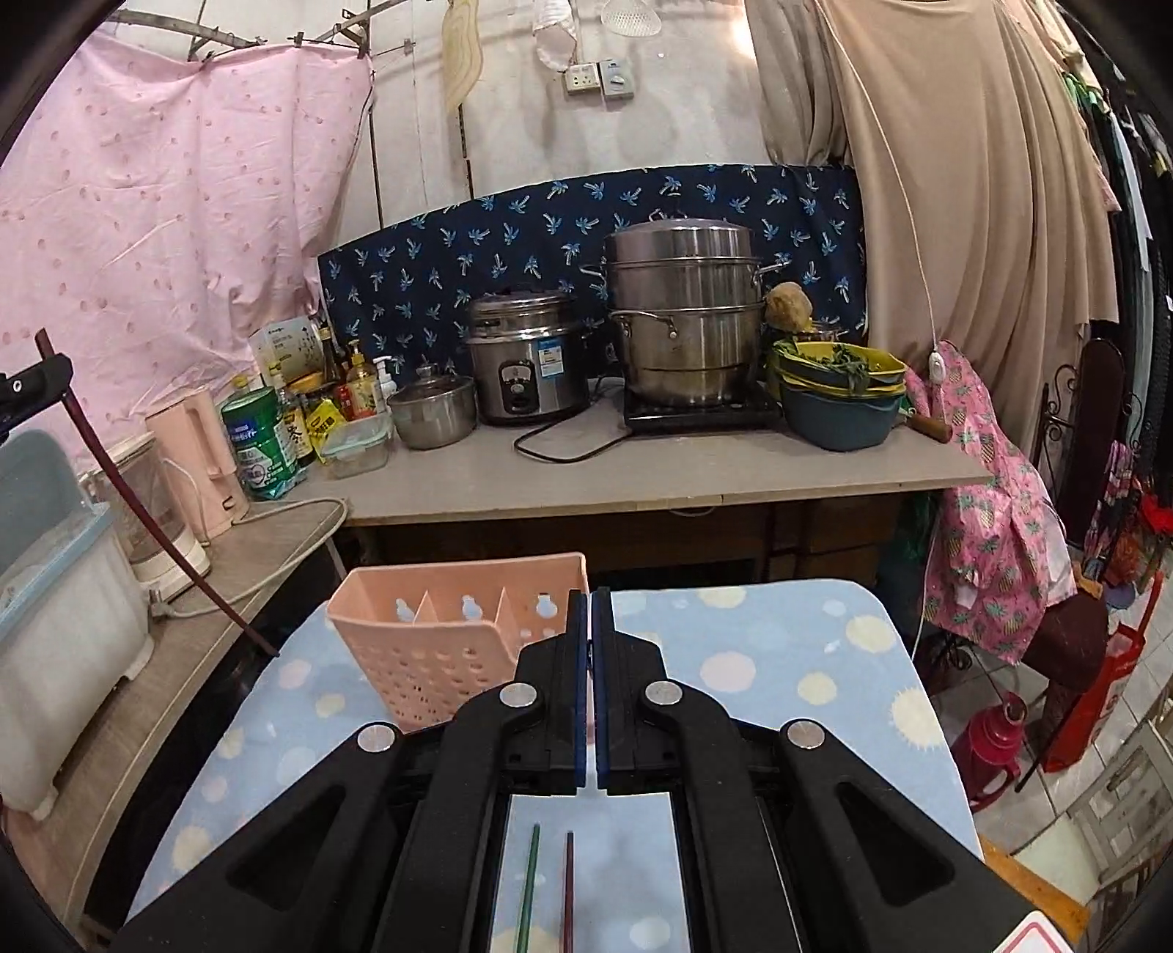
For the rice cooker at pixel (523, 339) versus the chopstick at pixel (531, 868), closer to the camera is the chopstick.
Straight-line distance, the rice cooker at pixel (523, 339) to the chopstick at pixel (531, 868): 81 centimeters.
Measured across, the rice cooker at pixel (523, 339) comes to 23 centimeters.
